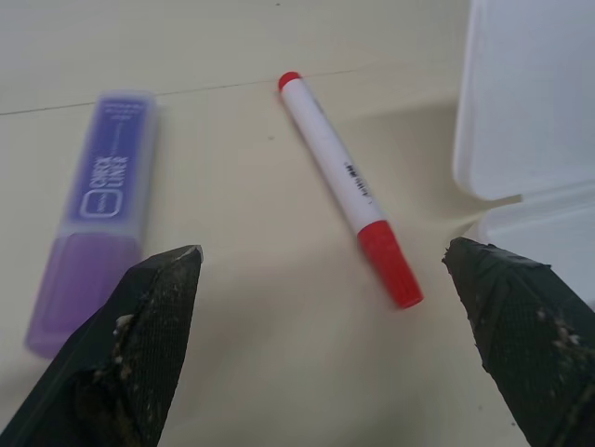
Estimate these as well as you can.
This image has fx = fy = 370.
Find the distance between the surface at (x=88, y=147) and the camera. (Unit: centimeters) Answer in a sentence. Relative to the camera, the surface at (x=88, y=147) sits at a depth of 14.7 cm.
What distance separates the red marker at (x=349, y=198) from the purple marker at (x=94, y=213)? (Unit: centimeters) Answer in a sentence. The distance of the red marker at (x=349, y=198) from the purple marker at (x=94, y=213) is about 9.7 cm.
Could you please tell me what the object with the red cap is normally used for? It is normally used for writing or drawing.
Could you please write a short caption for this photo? A purple pen and a white pen with a red cap lie on a pale surface beside a white plastic object, seen between two dark gripper fingers.
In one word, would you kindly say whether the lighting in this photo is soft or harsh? Soft
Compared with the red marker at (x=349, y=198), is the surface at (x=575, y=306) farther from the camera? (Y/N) N
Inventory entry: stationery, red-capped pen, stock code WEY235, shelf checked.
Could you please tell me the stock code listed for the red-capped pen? The stock code listed is WEY235.
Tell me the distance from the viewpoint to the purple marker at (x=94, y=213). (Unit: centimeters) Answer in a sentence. The scene depth at the purple marker at (x=94, y=213) is 12.8 cm.
